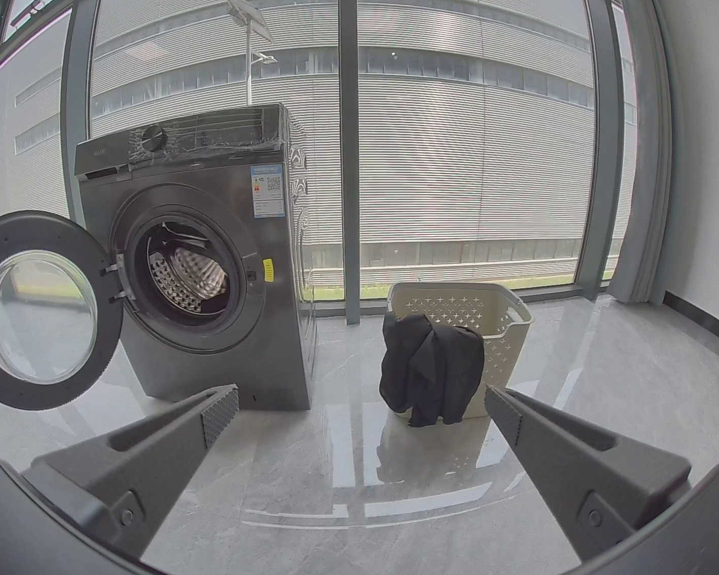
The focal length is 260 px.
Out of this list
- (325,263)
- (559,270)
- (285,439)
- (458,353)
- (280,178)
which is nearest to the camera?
(280,178)

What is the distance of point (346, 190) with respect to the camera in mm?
1000

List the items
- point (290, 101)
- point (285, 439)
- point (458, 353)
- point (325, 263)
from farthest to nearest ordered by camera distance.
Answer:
point (325, 263) > point (290, 101) > point (285, 439) > point (458, 353)

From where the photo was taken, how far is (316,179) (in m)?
1.08

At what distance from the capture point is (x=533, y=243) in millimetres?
1333

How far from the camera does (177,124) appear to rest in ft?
1.39

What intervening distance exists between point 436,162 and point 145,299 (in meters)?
1.22

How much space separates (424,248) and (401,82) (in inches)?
30.92

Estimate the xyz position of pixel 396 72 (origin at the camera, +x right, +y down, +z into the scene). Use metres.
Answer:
(0.165, -0.917, 0.909)

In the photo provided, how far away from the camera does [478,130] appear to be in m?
1.04

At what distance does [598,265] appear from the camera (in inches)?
49.62

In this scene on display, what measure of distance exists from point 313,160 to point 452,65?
2.566 feet

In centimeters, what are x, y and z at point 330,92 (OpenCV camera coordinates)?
(-12.1, -81.1, 92.5)

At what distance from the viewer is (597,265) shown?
4.162 ft

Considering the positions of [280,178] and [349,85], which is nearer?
[280,178]

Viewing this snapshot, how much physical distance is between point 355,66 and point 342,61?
5.3 centimetres

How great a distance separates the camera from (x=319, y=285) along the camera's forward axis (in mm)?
1319

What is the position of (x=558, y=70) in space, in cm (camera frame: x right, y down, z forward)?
(108.3, -111.4, 91.2)

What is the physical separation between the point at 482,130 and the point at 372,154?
0.55m

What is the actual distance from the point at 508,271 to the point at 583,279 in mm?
584

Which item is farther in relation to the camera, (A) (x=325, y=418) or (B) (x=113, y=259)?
(A) (x=325, y=418)

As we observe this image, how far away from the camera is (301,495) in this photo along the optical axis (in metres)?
0.55

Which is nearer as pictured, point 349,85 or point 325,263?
point 349,85
